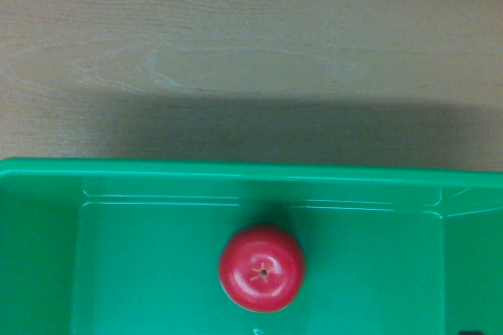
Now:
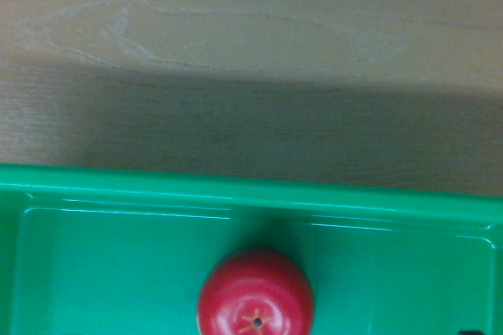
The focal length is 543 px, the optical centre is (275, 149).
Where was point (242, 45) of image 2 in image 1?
[244, 73]
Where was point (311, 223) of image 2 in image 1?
[302, 206]
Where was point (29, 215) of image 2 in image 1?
[85, 209]
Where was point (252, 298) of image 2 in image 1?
[258, 256]
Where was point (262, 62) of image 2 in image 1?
[259, 86]
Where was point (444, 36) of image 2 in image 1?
[396, 60]
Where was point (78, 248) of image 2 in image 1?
[123, 233]
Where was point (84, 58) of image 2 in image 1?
[124, 88]
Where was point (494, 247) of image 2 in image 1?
[441, 217]
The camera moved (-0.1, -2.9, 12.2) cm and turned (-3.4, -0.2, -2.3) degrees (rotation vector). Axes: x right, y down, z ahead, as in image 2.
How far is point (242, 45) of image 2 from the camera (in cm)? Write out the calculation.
In image 1: (244, 73)
Lens distortion: small
Without the rotation = (244, 73) rotated by (3.4, 0.2, 2.3) degrees = (249, 39)
Parallax in x = 249 − 242 = 7 px, too small to triangulate
Estimated depth ≈ 40.2 cm
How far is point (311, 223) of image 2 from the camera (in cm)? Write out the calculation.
In image 1: (302, 206)
Lens distortion: small
Without the rotation = (302, 206) rotated by (3.4, 0.2, 2.3) degrees = (302, 175)
Parallax in y = 175 − 223 = -48 px
Pixels from centre = 175 − 149 = 26 px
Depth = (focal length × move down − pixels from centre × move ahead) / parallax = (543 × (-2.9) − 26 × 12.2) / (-48) = (-1574.7 − 317.2) / (-48) = -1891.9 / (-48) = 39.4 cm
